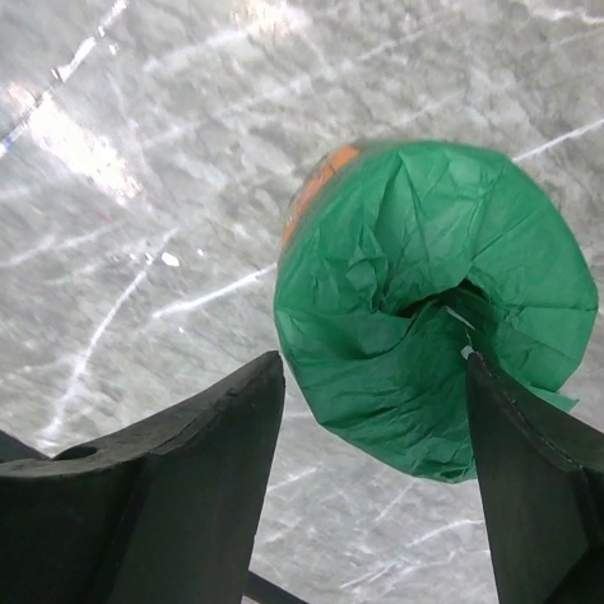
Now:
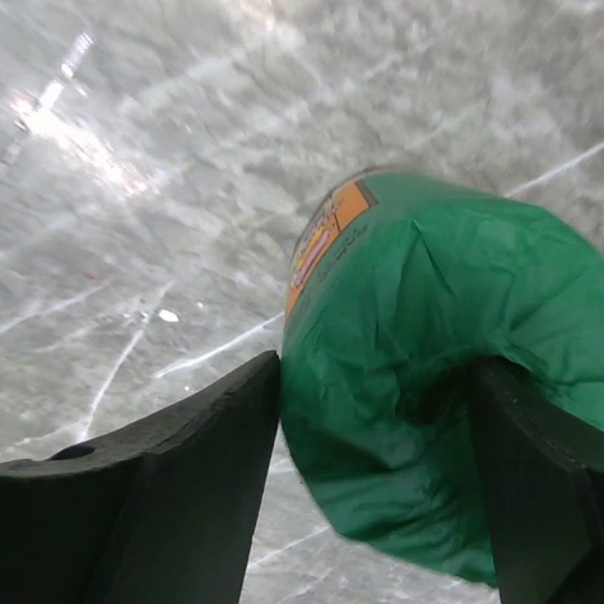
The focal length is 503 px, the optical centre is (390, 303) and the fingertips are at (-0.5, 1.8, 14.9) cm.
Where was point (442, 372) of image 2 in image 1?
[414, 284]
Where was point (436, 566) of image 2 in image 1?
[396, 453]
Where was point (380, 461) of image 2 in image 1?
[357, 345]
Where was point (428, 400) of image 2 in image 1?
[402, 309]
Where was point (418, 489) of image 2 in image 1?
[389, 379]
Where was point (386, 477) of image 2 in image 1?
[362, 363]
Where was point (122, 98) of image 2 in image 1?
[148, 59]
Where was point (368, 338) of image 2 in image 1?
[354, 240]
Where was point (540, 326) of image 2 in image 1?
[498, 254]
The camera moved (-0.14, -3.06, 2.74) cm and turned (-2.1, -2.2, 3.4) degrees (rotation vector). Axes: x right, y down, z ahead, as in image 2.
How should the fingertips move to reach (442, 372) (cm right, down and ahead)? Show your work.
Same point in image 1: (414, 284)
Lens distortion: small
Without the rotation = (414, 284) rotated by (2.1, 2.2, -3.4) degrees = (432, 263)
Disparity in y = 263 - 372 = -109 px
Pixels from centre = 263 - 303 = -40 px
Depth = (focal length · move down - pixels from centre · move ahead) / disparity = (503 · (-3.06) - (-40) · 2.74) / (-109) = (-1539.18 - (-109.6)) / (-109) = -1429.58 / (-109) = 13.1 cm
Right of the camera = (x - centre x) · depth / focal length = (442 - 390) · 13.1 / 503 = 1.4 cm
Down from the camera = (y - centre y) · depth / focal length = (372 - 303) · 13.1 / 503 = 1.8 cm
Offset = (right, down, depth) - fingertips = (1.4, 1.8, 13.1) - (-0.5, 1.8, 14.9) = (1.9, 0.0, -1.8) cm
If I closed now, would that point be between the fingertips? maybe
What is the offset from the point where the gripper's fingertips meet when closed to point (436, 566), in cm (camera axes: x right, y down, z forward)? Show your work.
Same point in image 1: (396, 453)
Lens distortion: small
Without the rotation = (396, 453) rotated by (2.1, 2.2, -3.4) degrees = (423, 432)
Disparity in y = 432 - 566 = -134 px
Pixels from centre = 432 - 303 = 129 px
Depth = (focal length · move down - pixels from centre · move ahead) / disparity = (503 · (-3.06) - 129 · 2.74) / (-134) = (-1539.18 - 353.46) / (-134) = -1892.64 / (-134) = 14.1 cm
Right of the camera = (x - centre x) · depth / focal length = (436 - 390) · 14.1 / 503 = 1.3 cm
Down from the camera = (y - centre y) · depth / focal length = (566 - 303) · 14.1 / 503 = 7.4 cm
Offset = (right, down, depth) - fingertips = (1.3, 7.4, 14.1) - (-0.5, 1.8, 14.9) = (1.8, 5.6, -0.8) cm
If I closed now, would that point be between the fingertips? no
